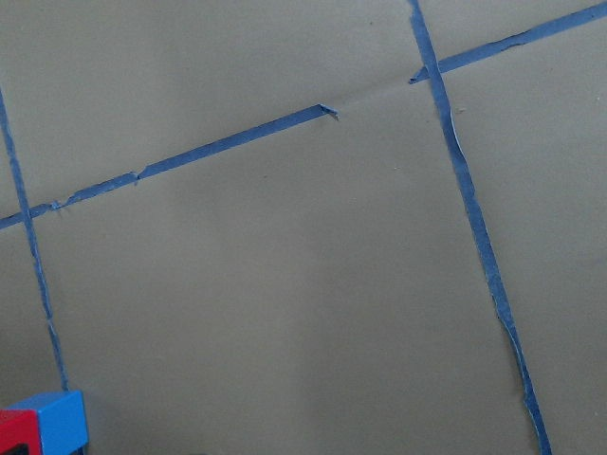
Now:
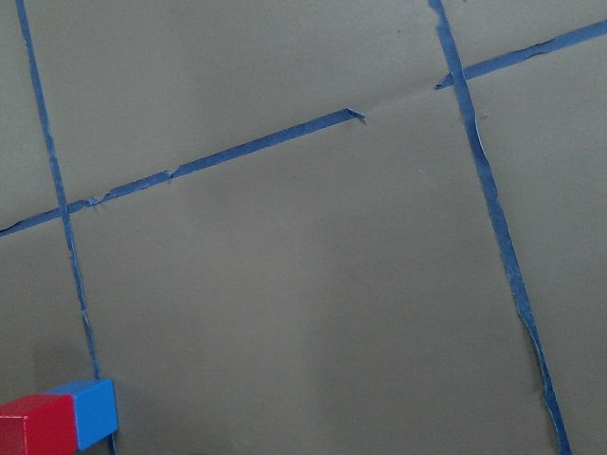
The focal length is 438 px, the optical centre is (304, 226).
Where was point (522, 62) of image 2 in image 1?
[497, 54]
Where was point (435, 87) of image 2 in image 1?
[410, 81]
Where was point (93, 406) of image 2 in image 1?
[60, 419]
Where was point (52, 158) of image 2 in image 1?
[13, 160]
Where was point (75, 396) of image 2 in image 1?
[40, 411]
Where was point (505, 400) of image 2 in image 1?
[486, 403]
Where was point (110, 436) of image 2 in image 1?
[81, 449]
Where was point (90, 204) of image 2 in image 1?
[53, 208]
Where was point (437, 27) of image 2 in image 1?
[411, 19]
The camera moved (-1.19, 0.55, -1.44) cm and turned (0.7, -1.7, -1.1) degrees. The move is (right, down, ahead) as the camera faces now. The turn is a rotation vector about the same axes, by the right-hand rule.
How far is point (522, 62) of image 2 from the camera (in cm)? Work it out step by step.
In image 1: (497, 54)
Lens distortion: small
Without the rotation = (497, 54) rotated by (-0.7, 1.7, 1.1) degrees = (515, 62)
Disparity in x = 515 - 522 = -7 px, too small to triangulate
Depth by eye ≈ 33.7 cm
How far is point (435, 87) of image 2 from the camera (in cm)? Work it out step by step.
In image 1: (410, 81)
Lens distortion: small
Without the rotation = (410, 81) rotated by (-0.7, 1.7, 1.1) degrees = (426, 88)
Disparity in x = 426 - 435 = -9 px, too small to triangulate
Depth by eye ≈ 35.4 cm
